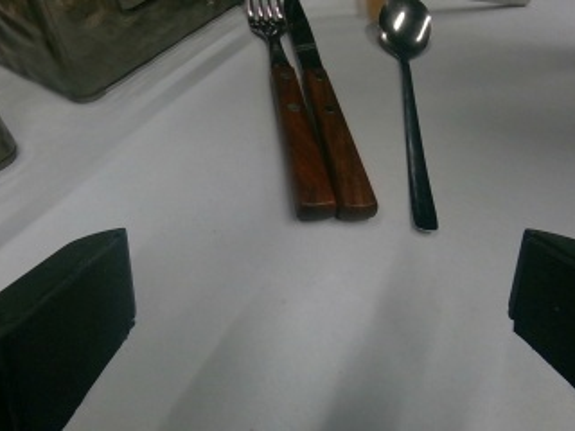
<question>From the spot at (160, 388), how far is the spot at (557, 140) (centimeters)? Answer in a sentence.</question>
<answer>A straight line from the spot at (160, 388) to the spot at (557, 140) would be 22.6cm long.</answer>
<question>Is it the spot at (504, 351) or the spot at (557, 140) that's farther from the camera? Answer in a sentence.</question>
<answer>Out of the spot at (504, 351) and the spot at (557, 140), the one further from the camera is the spot at (557, 140).</answer>
<question>does the camera sit more than 17cm from the spot at (160, 388)</question>
<answer>no</answer>
<question>Of the spot at (270, 90) and the spot at (478, 232), which is a longer way from the camera? Answer in a sentence.</question>
<answer>Depth comparison of the spot at (270, 90) and the spot at (478, 232): the farther is the spot at (270, 90).</answer>
<question>Report the depth value at the spot at (311, 61). In centimeters, please. Answer in a sentence.</question>
<answer>Looking through the camera, the spot at (311, 61) is about 22.1cm away.</answer>
<question>Tell me how far into the scene the spot at (322, 361) sits, measured from the camera. In centimeters, please. Answer in a sentence.</question>
<answer>From the viewpoint of this photo, the spot at (322, 361) is 12.8cm away.</answer>
<question>For the log: distance between the spot at (504, 351) and the spot at (311, 61) (centimeters)? Answer in a sentence.</question>
<answer>Taking depth into account, the spot at (504, 351) and the spot at (311, 61) are 17.1cm apart.</answer>
<question>What is the distance between the spot at (478, 232) and the spot at (270, 90), measured point to point (centimeters)? Answer in a sentence.</question>
<answer>Between the spot at (478, 232) and the spot at (270, 90), the distance is 12.7cm.</answer>
